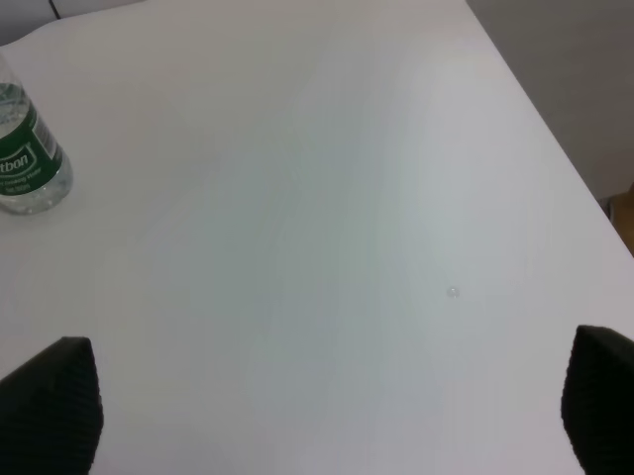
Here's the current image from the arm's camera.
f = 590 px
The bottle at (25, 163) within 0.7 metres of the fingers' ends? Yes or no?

yes

